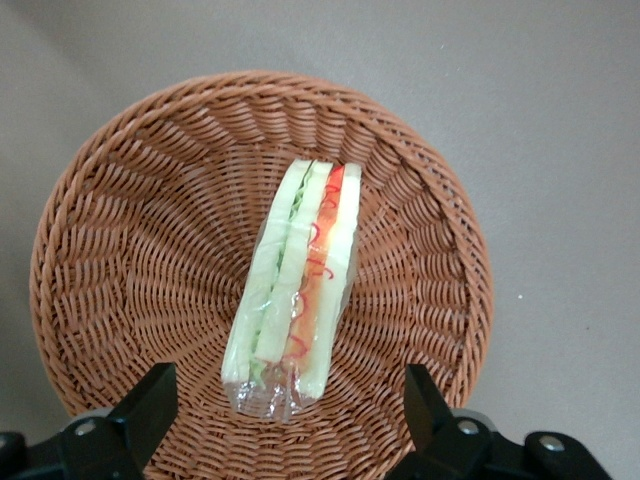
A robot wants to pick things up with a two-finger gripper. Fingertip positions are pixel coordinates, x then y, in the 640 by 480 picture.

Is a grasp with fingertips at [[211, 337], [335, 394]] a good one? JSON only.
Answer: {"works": true}

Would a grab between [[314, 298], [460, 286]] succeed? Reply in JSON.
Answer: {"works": false, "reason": "finger_hits_object"}

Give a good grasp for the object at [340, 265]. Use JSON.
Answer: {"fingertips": [[212, 300], [364, 337]]}

